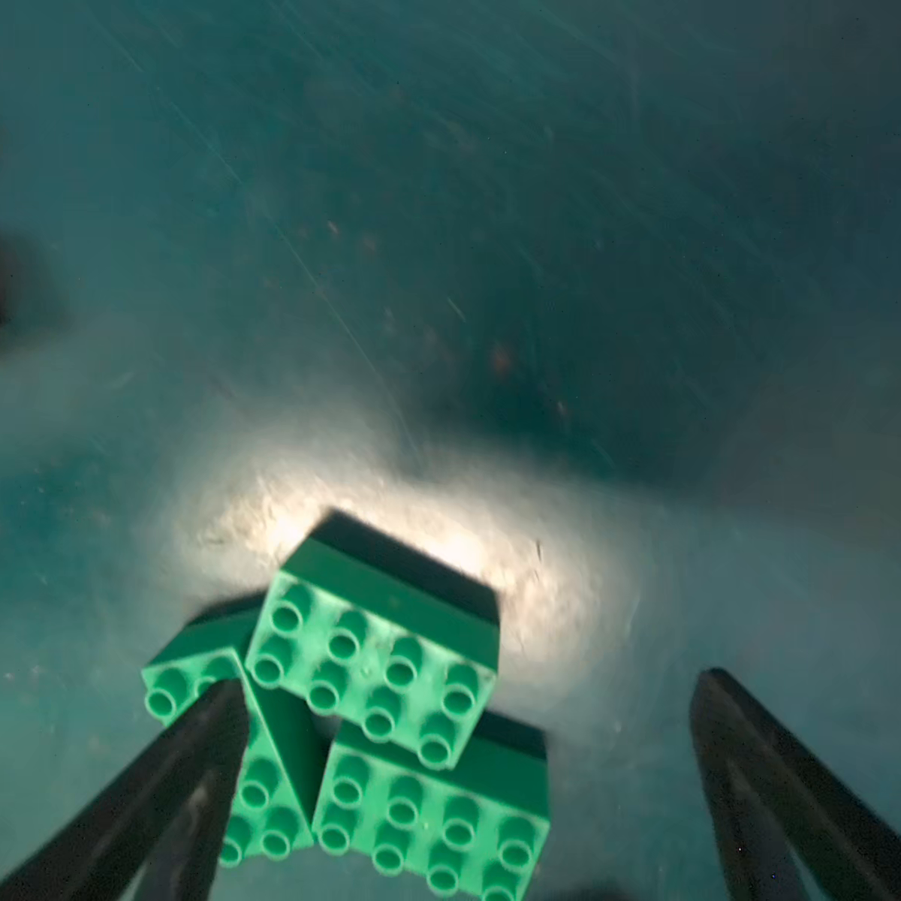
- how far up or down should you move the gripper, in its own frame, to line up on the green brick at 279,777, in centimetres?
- For the arm to point straight at the green brick at 279,777, its up/down shift in gripper coordinates is 6.7 cm down.
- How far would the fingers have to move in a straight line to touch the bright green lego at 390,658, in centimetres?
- Around 3.8 cm, I'd say.
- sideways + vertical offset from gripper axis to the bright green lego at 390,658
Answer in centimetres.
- You'd move 1.3 cm to the left and 2.1 cm down.
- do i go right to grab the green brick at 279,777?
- nope
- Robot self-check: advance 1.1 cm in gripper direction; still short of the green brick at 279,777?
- yep
